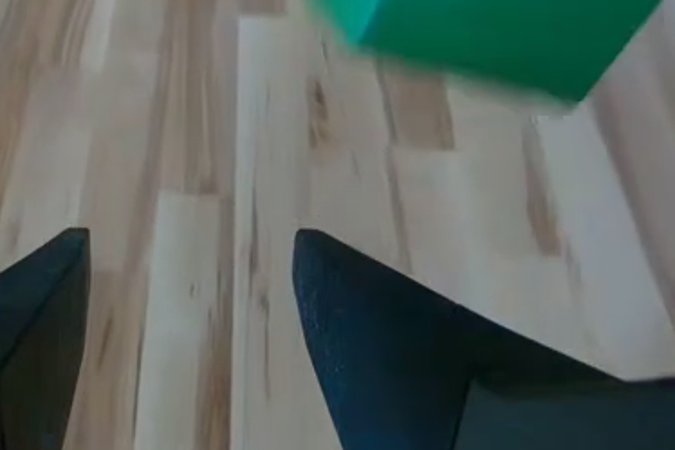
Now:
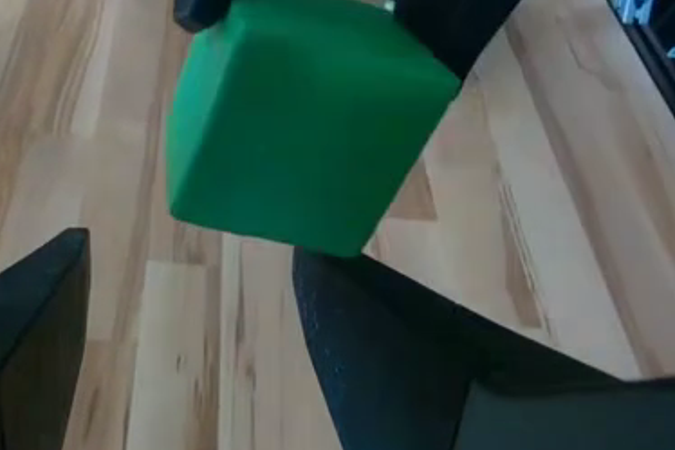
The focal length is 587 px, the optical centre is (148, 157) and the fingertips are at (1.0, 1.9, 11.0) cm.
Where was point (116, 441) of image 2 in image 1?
[130, 370]
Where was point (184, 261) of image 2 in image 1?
[197, 190]
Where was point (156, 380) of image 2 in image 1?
[169, 308]
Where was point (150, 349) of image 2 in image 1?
[163, 279]
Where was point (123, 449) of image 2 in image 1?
[137, 377]
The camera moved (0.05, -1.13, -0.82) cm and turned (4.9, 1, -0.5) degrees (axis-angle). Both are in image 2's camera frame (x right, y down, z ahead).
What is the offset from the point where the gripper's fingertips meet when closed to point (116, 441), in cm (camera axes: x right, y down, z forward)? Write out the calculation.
Match in image 1: (130, 370)
Lens distortion: small, but the shift is too small to rely on once the turn is undone
Depth by eye ~ 28.1 cm
Right of the camera = (x - centre x) * depth / focal length = (116 - 148) * 28.1 / 587 = -1.5 cm
Down from the camera = (y - centre y) * depth / focal length = (441 - 157) * 28.1 / 587 = 13.6 cm
Offset = (right, down, depth) - fingertips = (-1.5, 13.6, 28.1) - (1.0, 1.9, 11.0) = (-2.5, 11.7, 17.1) cm
Between the fingers? no
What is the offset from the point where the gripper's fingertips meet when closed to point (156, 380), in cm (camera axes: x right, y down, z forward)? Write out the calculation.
Match in image 1: (169, 308)
Lens distortion: small
With the camera's turn undone = (169, 308) rotated by (-4.9, -1, 0.5) degrees = (158, 363)
Disparity in y = 363 - 380 = -17 px
Pixels from centre = 363 - 157 = 206 px
Depth = (focal length * move down - pixels from centre * move ahead) / disparity = (587 * (-1.13) - 206 * (-0.82)) / (-17) = (-663.31 - (-168.92)) / (-17) = -494.39 / (-17) = 29.1 cm
Right of the camera = (x - centre x) * depth / focal length = (156 - 148) * 29.1 / 587 = 0.4 cm
Down from the camera = (y - centre y) * depth / focal length = (380 - 157) * 29.1 / 587 = 11.1 cm
Offset = (right, down, depth) - fingertips = (0.4, 11.1, 29.1) - (1.0, 1.9, 11.0) = (-0.6, 9.2, 18.1) cm
Between the fingers? no
